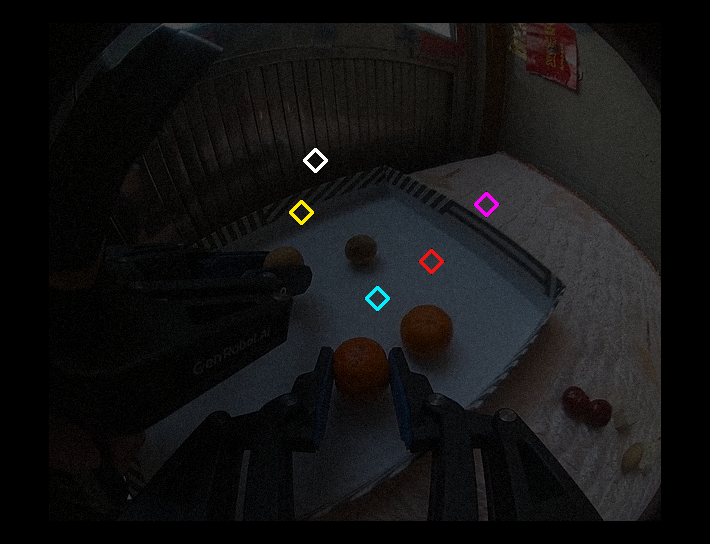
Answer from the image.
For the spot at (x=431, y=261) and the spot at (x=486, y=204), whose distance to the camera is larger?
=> the spot at (x=486, y=204)
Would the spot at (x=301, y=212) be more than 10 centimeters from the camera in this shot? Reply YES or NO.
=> YES
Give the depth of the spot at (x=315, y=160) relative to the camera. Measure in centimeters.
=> 33.1 centimeters
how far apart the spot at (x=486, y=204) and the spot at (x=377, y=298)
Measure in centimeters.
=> 21.0 centimeters
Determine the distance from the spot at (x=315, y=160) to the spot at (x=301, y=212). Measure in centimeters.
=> 17.0 centimeters
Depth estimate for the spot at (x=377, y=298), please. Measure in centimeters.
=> 17.0 centimeters
